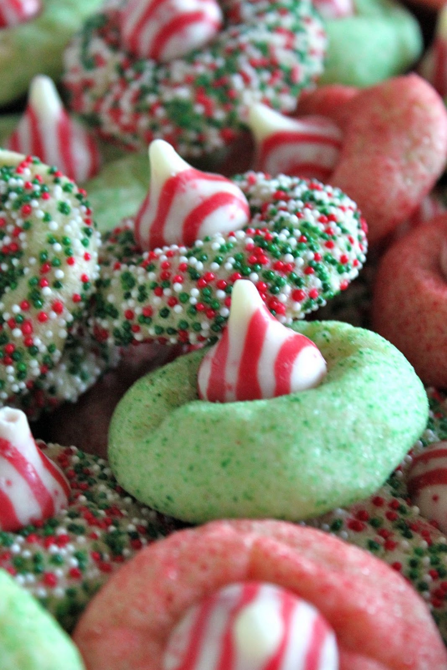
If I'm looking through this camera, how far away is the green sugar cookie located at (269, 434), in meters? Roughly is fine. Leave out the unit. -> 0.17
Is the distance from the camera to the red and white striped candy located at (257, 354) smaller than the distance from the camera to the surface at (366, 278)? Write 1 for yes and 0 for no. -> 1
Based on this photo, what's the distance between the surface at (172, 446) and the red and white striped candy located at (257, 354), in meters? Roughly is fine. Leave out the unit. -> 0.02
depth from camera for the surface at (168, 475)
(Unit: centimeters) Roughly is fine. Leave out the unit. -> 17
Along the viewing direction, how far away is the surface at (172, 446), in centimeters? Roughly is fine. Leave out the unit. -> 17
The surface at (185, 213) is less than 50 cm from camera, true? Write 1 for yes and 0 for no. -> 1
